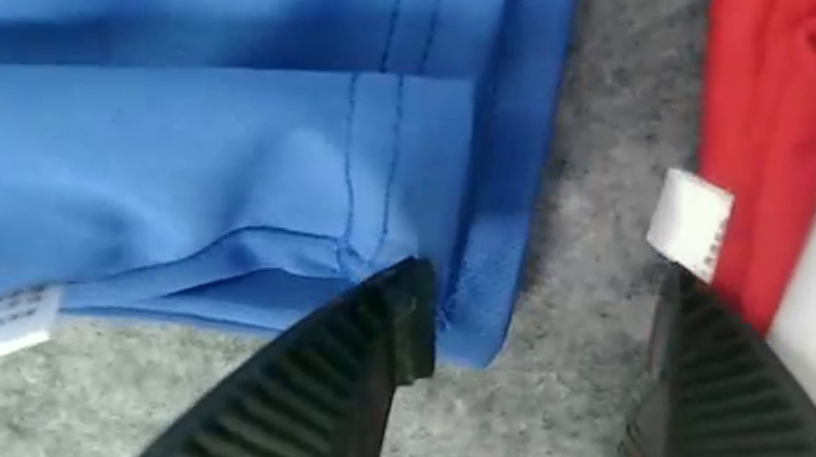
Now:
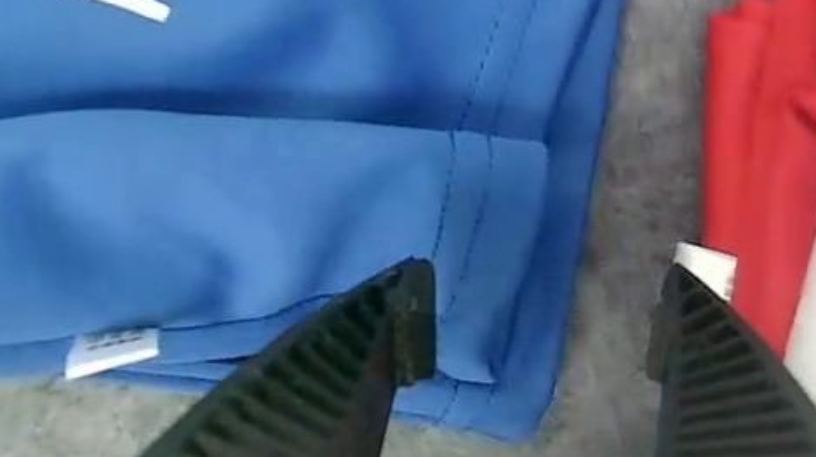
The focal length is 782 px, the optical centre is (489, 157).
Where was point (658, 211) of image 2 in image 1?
[653, 121]
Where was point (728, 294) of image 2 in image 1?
[719, 240]
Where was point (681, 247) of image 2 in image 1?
[674, 176]
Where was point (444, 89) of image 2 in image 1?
[361, 4]
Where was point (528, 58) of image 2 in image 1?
out of view
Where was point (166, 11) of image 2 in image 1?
out of view
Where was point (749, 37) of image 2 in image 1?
out of view
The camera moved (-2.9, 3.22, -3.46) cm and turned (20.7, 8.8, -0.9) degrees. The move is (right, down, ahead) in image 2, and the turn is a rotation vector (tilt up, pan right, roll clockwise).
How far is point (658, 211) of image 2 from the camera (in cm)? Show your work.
Same point in image 1: (653, 121)
Lens distortion: small
Without the rotation = (653, 121) rotated by (-20.7, -8.8, 0.9) degrees = (533, 412)
Disparity in y = 412 - 211 = 201 px
Pixels from centre = 412 - 157 = 255 px
Depth = (focal length * move down - pixels from centre * move ahead) / disparity = (782 * 3.22 - 255 * (-3.46)) / 201 = (2518.04 - (-882.3)) / 201 = 3400.34 / 201 = 16.9 cm
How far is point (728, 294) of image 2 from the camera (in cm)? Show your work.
Same point in image 1: (719, 240)
Lens distortion: small
Without the rotation = (719, 240) rotated by (-20.7, -8.8, 0.9) degrees = (606, 546)
Disparity in y = 546 - 294 = 252 px
Pixels from centre = 546 - 157 = 389 px
Depth = (focal length * move down - pixels from centre * move ahead) / disparity = (782 * 3.22 - 389 * (-3.46)) / 252 = (2518.04 - (-1345.94)) / 252 = 3863.98 / 252 = 15.3 cm
